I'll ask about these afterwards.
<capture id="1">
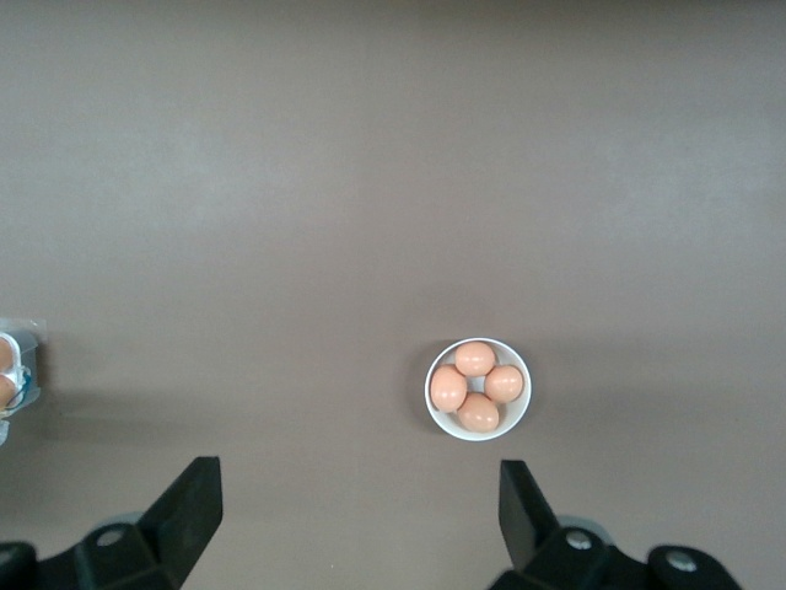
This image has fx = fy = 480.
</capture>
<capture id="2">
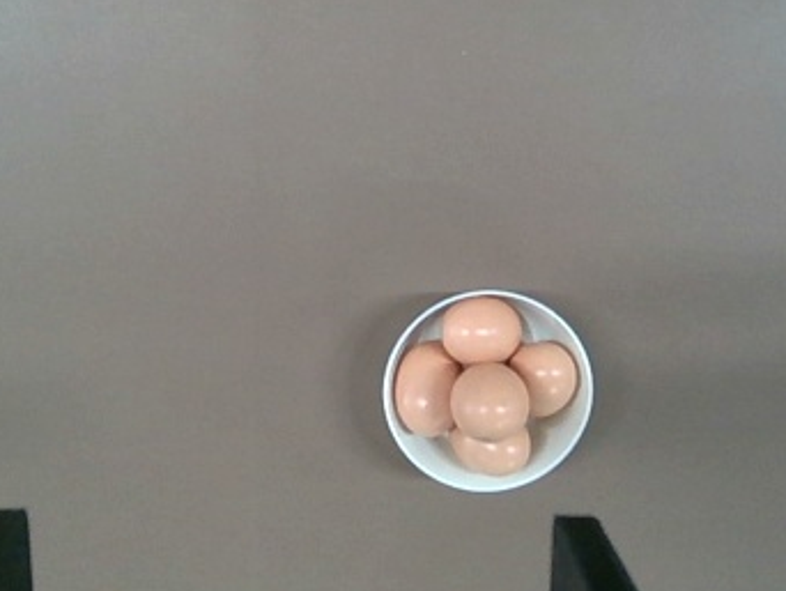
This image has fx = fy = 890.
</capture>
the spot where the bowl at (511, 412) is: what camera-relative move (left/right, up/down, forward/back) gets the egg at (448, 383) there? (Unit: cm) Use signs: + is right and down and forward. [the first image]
(+7.3, +3.5, +1.4)
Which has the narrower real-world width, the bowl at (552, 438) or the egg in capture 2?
egg
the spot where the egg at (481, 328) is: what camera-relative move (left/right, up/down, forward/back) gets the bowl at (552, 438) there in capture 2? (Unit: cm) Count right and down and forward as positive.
(-4.4, -6.7, -1.9)
